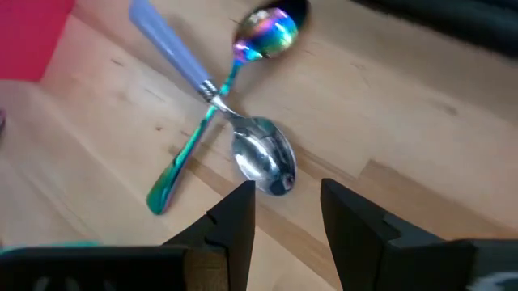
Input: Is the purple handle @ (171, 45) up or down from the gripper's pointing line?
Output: Go up.
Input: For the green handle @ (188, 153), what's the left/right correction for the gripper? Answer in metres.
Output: I'd say 0.062 m to the left.
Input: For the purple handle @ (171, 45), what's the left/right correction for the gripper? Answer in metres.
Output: I'd say 0.070 m to the left.
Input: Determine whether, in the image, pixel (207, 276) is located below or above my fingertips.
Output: Pixel (207, 276) appears below the fingertips in the image.
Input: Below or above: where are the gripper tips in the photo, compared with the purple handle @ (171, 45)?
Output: In the photo, the gripper tips are below the purple handle @ (171, 45).
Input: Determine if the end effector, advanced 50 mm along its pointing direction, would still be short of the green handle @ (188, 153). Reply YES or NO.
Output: YES.
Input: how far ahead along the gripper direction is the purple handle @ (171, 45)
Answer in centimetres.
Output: Still 8.4 cm.
